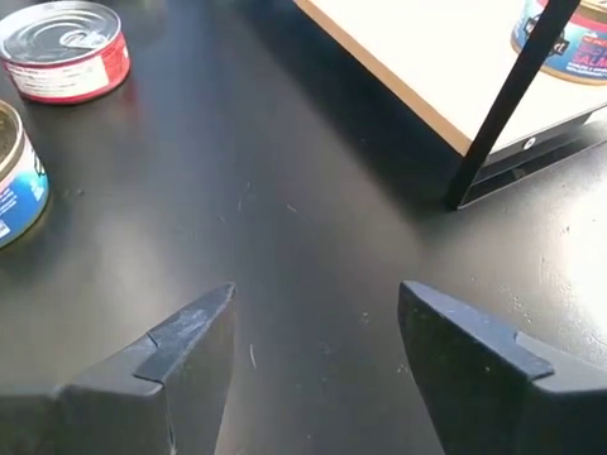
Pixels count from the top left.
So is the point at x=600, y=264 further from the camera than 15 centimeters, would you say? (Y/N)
Y.

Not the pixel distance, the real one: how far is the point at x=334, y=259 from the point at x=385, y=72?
13.0 centimeters.

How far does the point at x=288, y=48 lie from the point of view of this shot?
34.8 centimeters.

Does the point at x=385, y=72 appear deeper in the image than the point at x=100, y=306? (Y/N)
Y.

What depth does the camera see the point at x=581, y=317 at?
21.4 centimeters.

